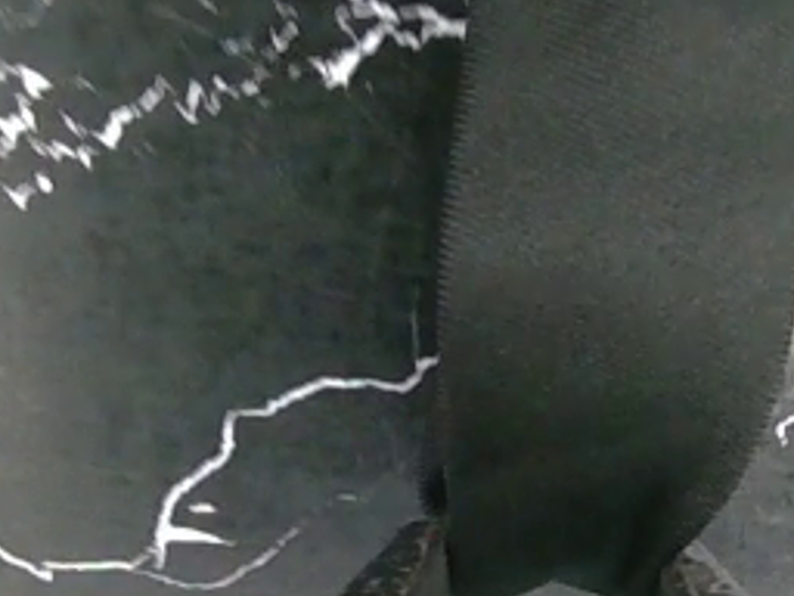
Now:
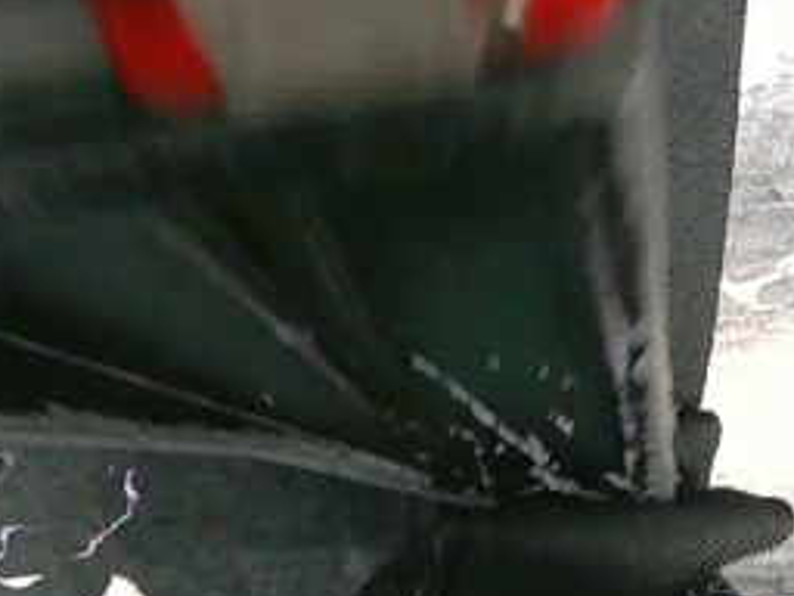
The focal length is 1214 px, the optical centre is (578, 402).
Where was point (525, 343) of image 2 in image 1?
moved
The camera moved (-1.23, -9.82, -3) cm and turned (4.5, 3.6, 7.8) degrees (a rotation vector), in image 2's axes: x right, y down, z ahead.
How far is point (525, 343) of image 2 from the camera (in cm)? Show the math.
Same point in image 1: it moved, so can't triangulate
Estimated depth ≈ 8.4 cm
